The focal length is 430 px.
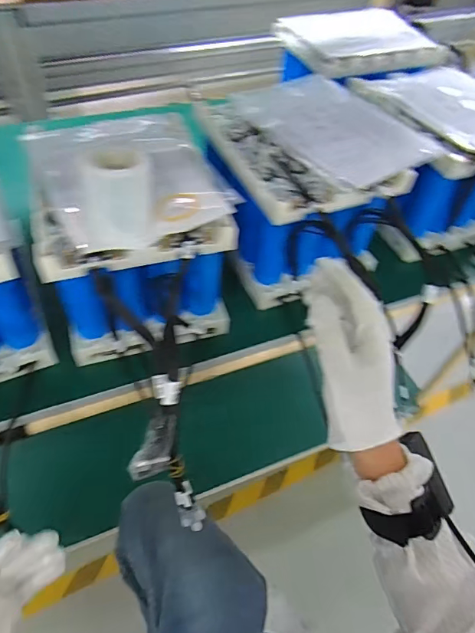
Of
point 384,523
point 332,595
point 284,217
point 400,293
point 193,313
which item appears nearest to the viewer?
point 384,523

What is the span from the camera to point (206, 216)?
413 mm

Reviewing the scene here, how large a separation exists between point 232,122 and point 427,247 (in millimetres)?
327

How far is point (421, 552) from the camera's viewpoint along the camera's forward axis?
1.074ft

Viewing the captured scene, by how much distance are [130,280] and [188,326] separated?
0.299 feet

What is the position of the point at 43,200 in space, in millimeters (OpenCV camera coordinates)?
(-187, -112, 415)

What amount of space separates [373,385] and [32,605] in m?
0.906

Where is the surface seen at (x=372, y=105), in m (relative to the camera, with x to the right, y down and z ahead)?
(0.176, -0.275, 0.560)

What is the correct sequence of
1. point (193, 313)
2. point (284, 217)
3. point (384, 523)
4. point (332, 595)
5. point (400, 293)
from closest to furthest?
1. point (384, 523)
2. point (284, 217)
3. point (193, 313)
4. point (400, 293)
5. point (332, 595)

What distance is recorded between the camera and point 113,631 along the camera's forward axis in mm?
914

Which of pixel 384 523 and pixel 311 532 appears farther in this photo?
pixel 311 532

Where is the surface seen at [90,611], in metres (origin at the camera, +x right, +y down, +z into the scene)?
(-0.313, 0.625, 0.912)

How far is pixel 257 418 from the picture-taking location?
2.563 feet

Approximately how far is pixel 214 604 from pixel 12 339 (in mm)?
373

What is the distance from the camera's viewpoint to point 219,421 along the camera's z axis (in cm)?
76.7

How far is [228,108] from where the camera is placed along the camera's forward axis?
562mm

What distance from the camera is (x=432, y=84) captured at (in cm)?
60.0

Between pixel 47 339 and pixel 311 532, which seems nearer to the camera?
pixel 47 339

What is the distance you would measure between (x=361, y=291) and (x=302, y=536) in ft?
2.931

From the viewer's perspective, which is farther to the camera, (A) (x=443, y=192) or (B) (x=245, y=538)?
(B) (x=245, y=538)

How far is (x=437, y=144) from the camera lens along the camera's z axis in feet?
1.670

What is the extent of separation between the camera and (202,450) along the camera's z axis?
764 mm

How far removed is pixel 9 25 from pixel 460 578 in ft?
3.632
